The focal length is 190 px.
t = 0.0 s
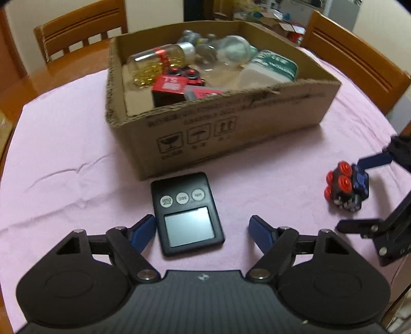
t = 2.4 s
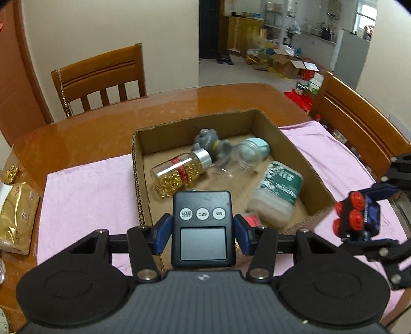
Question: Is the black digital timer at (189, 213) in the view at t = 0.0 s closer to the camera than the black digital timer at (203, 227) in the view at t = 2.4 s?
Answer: Nope

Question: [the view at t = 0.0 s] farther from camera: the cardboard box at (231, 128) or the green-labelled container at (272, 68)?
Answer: The green-labelled container

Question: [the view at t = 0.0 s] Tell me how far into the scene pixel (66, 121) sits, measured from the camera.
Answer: Around 21.8 cm

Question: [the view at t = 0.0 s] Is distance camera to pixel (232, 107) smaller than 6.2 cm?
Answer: Nope

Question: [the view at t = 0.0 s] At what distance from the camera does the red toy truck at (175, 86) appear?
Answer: Around 18.5 cm

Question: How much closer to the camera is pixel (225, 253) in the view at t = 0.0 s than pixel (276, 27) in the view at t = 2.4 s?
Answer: 266.6 cm

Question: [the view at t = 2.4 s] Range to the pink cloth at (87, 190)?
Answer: Around 31.0 cm

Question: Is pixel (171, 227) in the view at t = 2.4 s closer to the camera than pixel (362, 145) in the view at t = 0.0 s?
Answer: Yep

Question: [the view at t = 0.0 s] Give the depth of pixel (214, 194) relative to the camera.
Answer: Around 17.3 cm

